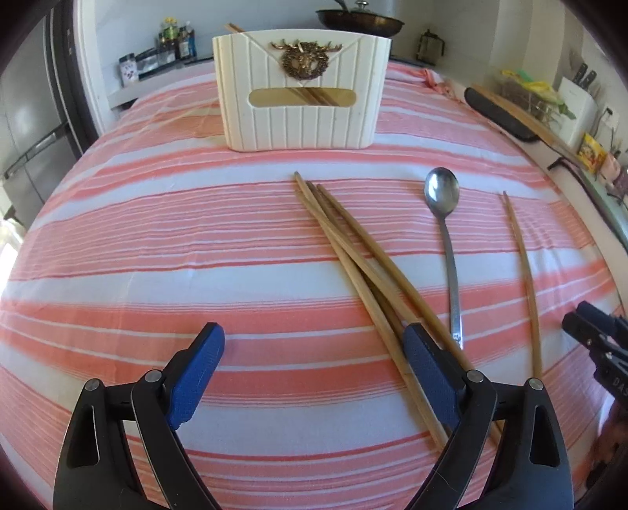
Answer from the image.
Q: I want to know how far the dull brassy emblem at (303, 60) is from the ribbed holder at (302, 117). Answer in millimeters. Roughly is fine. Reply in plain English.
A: I get 57 mm.
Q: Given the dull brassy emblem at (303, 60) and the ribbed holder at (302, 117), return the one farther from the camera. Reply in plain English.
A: The ribbed holder, it's more distant.
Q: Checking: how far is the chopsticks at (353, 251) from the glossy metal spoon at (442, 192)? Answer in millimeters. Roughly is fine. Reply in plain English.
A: The distance is about 100 mm.
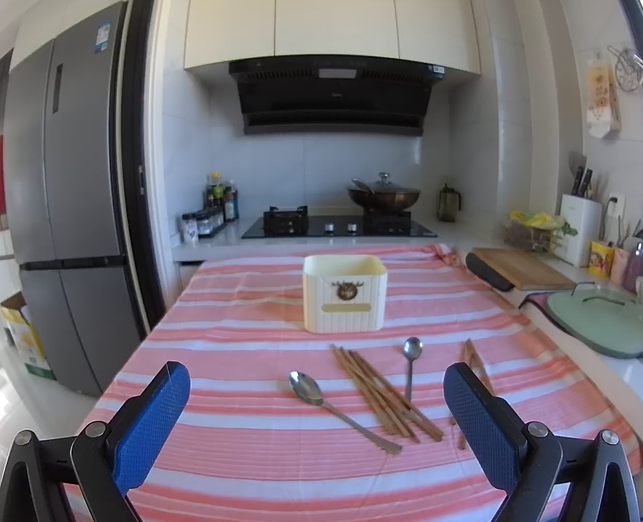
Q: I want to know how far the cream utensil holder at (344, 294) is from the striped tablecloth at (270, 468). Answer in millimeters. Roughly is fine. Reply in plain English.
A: I get 338 mm.
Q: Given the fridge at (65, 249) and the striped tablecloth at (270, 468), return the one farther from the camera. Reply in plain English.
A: The fridge, it's more distant.
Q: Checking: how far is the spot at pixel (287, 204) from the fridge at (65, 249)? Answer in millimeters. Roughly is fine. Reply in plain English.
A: The distance is about 1099 mm.
